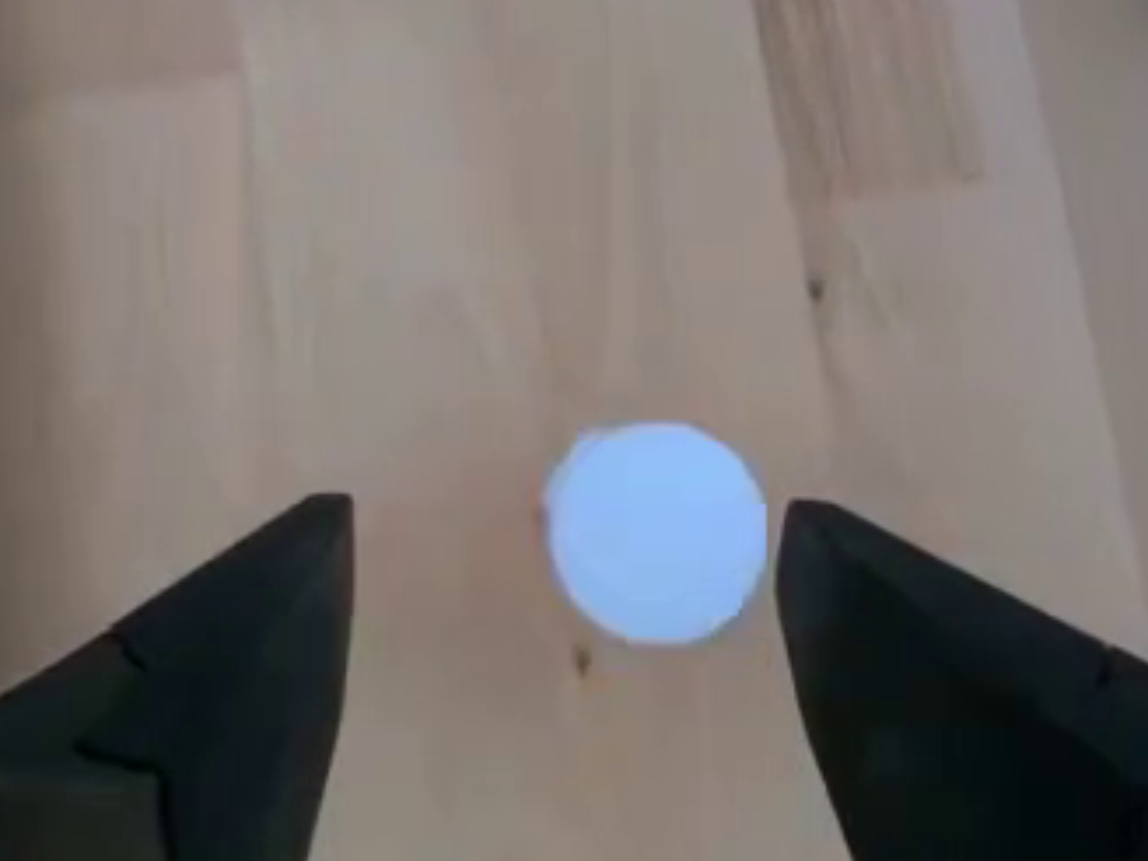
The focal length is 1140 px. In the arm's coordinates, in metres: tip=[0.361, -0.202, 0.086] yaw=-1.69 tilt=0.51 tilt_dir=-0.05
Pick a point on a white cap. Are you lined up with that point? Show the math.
White cap: at (656, 512)
Spot straight below the gripper: (561, 556)
Error right in the picture ≈ 0.011 m
Error up in the picture ≈ 0.005 m
Picture right, in the arm's axes = (cos(yaw), sin(yaw)) = (cos(-1.69), sin(-1.69)) = (-0.119, -0.993)
Picture up, in the arm's axes = (-sin(yaw), cos(yaw)) = (0.993, -0.119)
Move = error right × picture right + error up × picture up = 0.011 × (-0.119, -0.993) + 0.005 × (0.993, -0.119) = (0.004, -0.012) m
Target = tip + move = (0.361, -0.202) + (0.004, -0.012) = (0.365, -0.214) m
Length of the move = √(0.004² + (-0.012)²) = 0.013 m
Lined up (within 0.02 m)? 0.013 < 0.02, so yes
